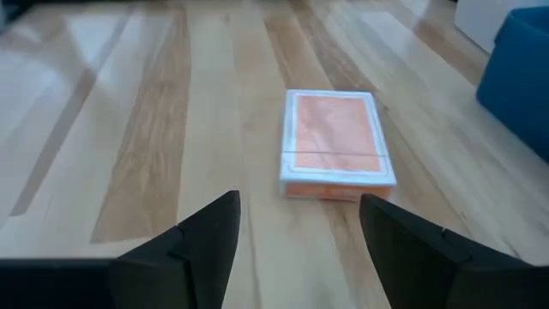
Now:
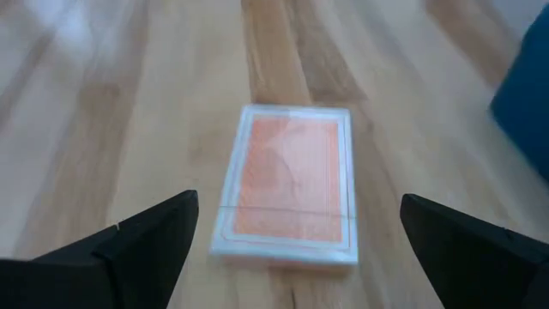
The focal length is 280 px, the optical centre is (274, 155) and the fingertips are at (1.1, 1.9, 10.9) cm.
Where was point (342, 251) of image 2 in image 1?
[383, 176]
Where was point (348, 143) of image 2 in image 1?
[374, 112]
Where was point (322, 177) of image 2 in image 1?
[359, 132]
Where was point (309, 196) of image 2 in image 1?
[351, 144]
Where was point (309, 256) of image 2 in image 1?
[358, 179]
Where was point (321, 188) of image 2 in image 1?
[359, 139]
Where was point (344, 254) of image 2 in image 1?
[385, 178]
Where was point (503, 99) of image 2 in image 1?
[484, 88]
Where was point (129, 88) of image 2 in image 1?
[184, 84]
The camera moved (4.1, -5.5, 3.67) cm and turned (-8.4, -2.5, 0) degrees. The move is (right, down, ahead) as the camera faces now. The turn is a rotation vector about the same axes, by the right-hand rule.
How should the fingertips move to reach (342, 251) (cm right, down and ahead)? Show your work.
Match in image 1: (383, 176)
Lens distortion: small
Corrected for the turn = (383, 176) rotated by (8.4, 2.5, 0) degrees = (397, 135)
Disparity in y = 135 - 251 = -116 px
Pixels from centre = 135 - 155 = -20 px
Depth = (focal length * move down - pixels from centre * move ahead) / disparity = (280 * (-5.5) - (-20) * 3.67) / (-116) = (-1540 - (-73.4)) / (-116) = -1466.6 / (-116) = 12.6 cm
Right of the camera = (x - centre x) * depth / focal length = (342 - 274) * 12.6 / 280 = 3.1 cm
Down from the camera = (y - centre y) * depth / focal length = (251 - 155) * 12.6 / 280 = 4.3 cm
Offset = (right, down, depth) - fingertips = (3.1, 4.3, 12.6) - (1.1, 1.9, 10.9) = (2.0, 2.4, 1.7) cm
Is that point where the fingertips would close? no
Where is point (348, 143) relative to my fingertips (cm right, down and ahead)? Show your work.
Match in image 1: (374, 112)
Lens distortion: small
Corrected for the turn = (374, 112) rotated by (8.4, 2.5, 0) degrees = (392, 68)
Disparity in y = 68 - 143 = -75 px
Pixels from centre = 68 - 155 = -87 px
Depth = (focal length * move down - pixels from centre * move ahead) / disparity = (280 * (-5.5) - (-87) * 3.67) / (-75) = (-1540 - (-319.29)) / (-75) = -1220.71 / (-75) = 16.3 cm
Right of the camera = (x - centre x) * depth / focal length = (348 - 274) * 16.3 / 280 = 4.3 cm
Down from the camera = (y - centre y) * depth / focal length = (143 - 155) * 16.3 / 280 = -0.7 cm
Offset = (right, down, depth) - fingertips = (4.3, -0.7, 16.3) - (1.1, 1.9, 10.9) = (3.2, -2.6, 5.4) cm
Is that point where the fingertips would close? no
